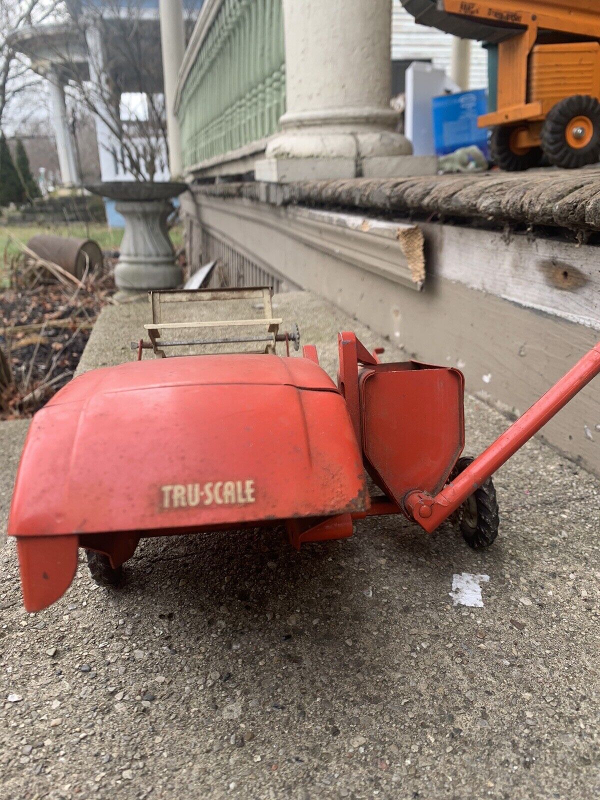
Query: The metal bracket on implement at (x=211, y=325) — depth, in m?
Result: 0.532 meters
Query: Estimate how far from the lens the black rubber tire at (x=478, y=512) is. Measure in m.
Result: 0.501 meters
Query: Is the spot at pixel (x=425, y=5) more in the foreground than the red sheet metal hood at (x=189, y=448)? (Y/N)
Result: N
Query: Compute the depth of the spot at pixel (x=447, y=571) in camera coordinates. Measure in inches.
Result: 19.6 inches
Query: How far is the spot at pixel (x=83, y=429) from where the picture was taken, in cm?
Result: 44.5 centimeters
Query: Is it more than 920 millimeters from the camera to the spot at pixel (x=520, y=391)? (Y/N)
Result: N
